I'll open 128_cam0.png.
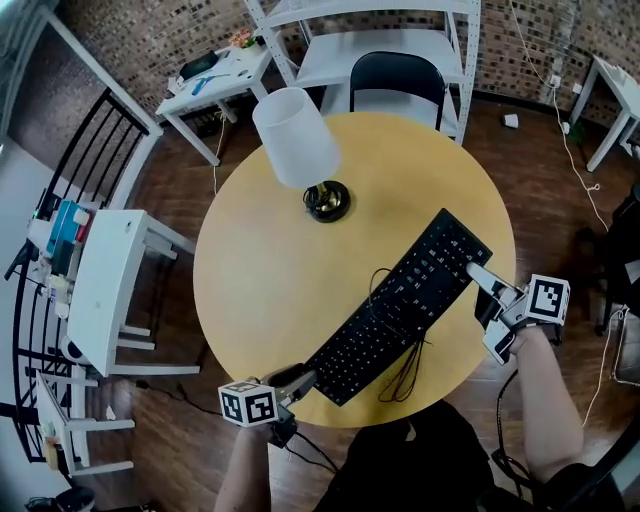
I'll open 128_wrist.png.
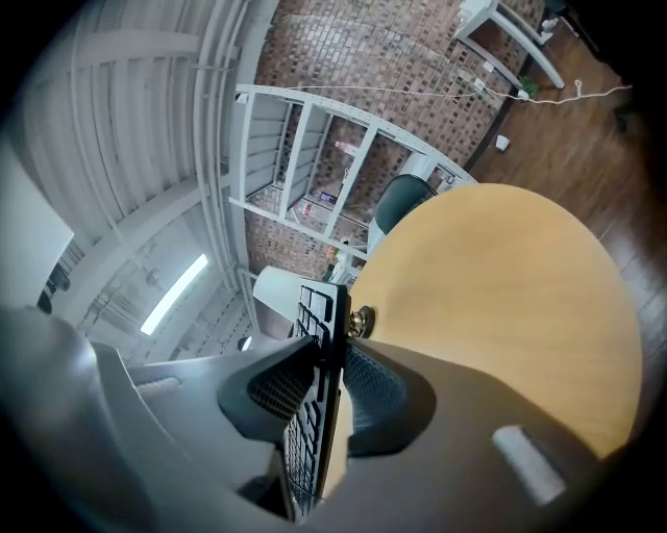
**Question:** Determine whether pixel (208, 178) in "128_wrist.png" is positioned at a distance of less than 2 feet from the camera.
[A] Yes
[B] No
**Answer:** B

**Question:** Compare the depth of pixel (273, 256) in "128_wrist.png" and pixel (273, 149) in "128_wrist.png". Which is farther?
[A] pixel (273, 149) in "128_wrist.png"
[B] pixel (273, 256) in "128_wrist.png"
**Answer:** B

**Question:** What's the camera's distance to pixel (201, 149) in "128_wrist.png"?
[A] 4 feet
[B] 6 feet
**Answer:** A

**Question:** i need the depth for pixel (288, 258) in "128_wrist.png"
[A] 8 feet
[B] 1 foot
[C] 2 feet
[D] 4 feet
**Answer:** A

